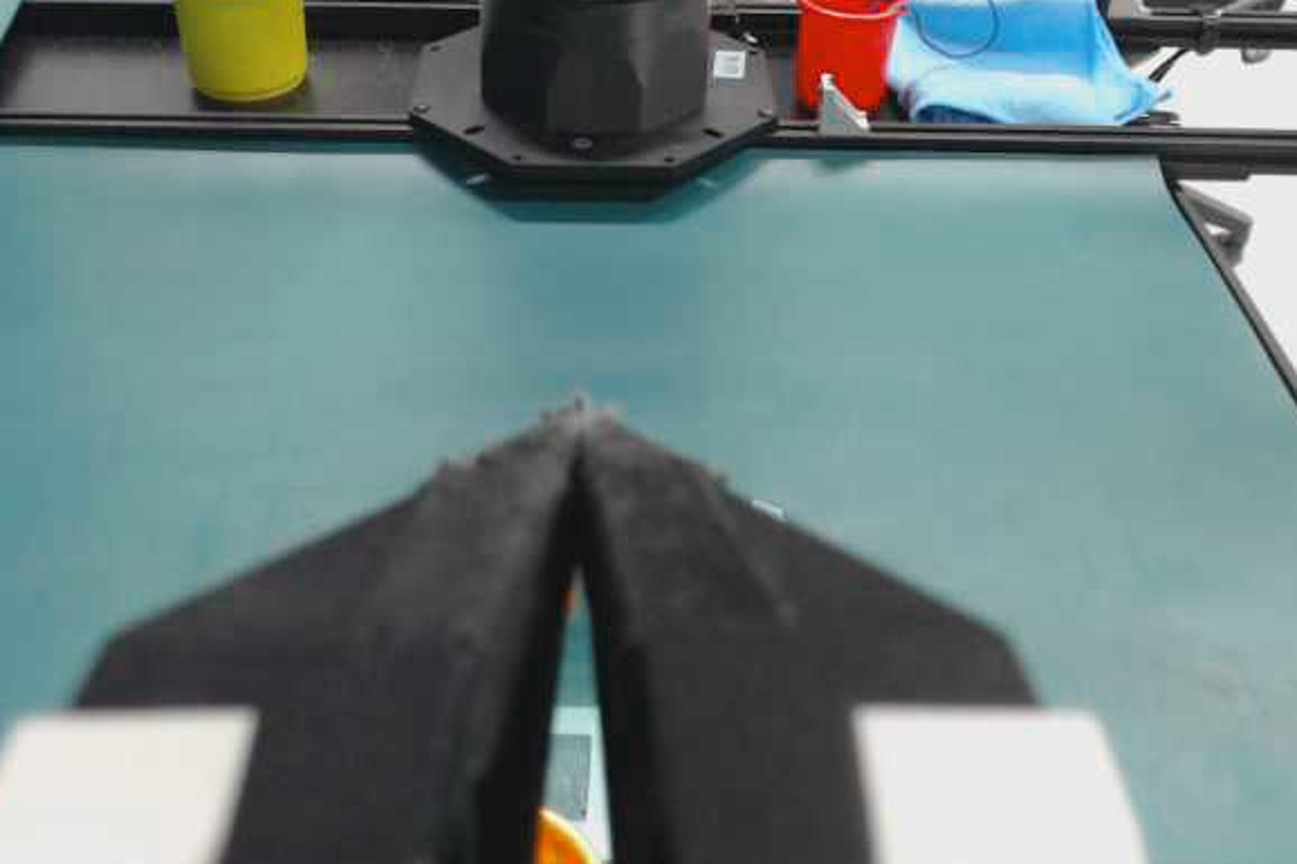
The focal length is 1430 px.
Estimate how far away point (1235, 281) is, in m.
0.62
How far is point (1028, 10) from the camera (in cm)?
78.1
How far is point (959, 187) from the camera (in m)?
0.70
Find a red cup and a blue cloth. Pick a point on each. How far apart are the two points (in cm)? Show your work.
Red cup: at (849, 39), depth ≈ 72.5 cm
Blue cloth: at (1017, 52), depth ≈ 78.6 cm
Difference across the image ≈ 10.5 cm
Depth difference = 78.6 - 72.5 = 6.1 cm
Straight-line distance = √(difference across the image² + depth difference²) = √(10.5² + 6.1²) = 12.1 cm
